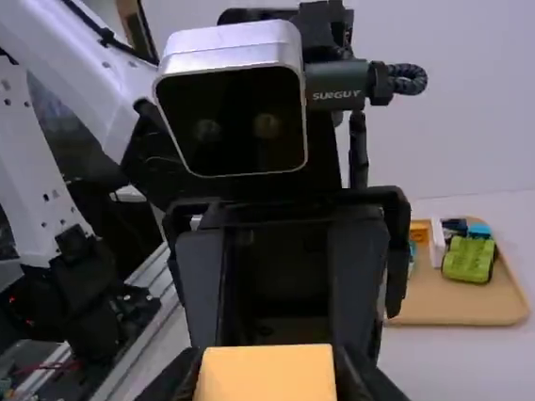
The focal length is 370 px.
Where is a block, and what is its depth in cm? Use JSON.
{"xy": [266, 390], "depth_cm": 7.7}
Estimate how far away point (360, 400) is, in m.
0.070
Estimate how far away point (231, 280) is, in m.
0.129
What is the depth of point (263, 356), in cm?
8.4
